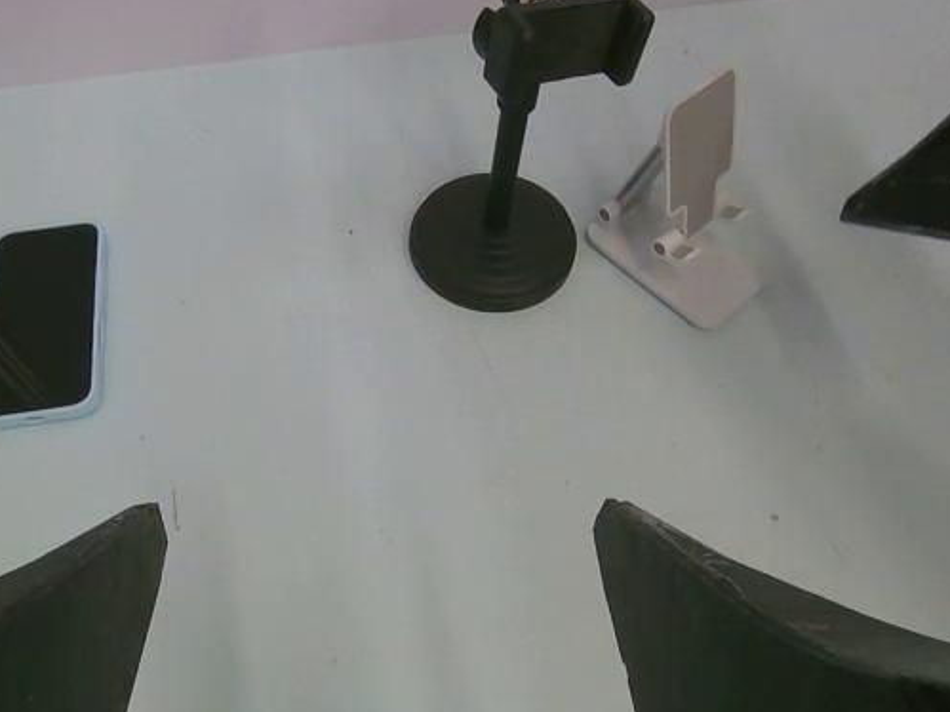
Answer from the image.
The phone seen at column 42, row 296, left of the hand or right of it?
left

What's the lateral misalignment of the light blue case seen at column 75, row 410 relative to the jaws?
left 7.2 in

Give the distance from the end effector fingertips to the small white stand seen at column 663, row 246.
around 16.4 in

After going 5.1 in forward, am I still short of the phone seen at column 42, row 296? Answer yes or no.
yes

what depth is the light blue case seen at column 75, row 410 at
around 17.4 in

